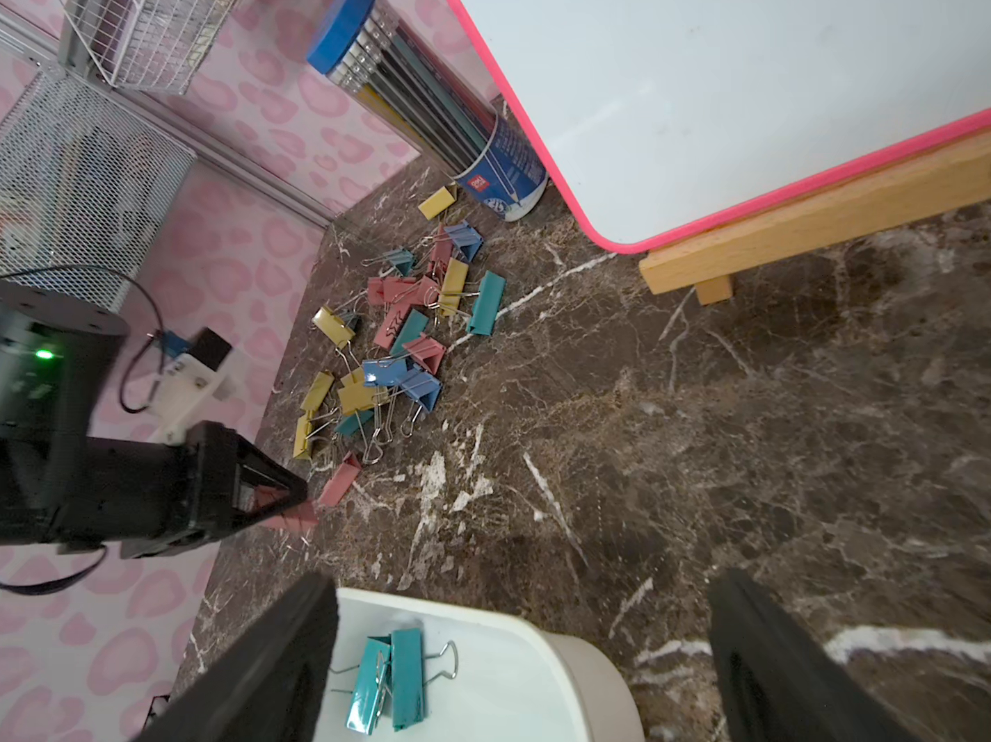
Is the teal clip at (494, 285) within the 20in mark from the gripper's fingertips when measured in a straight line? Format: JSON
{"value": true}
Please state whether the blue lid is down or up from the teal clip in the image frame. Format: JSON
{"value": "up"}
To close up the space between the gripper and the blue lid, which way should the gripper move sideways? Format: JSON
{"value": "left"}
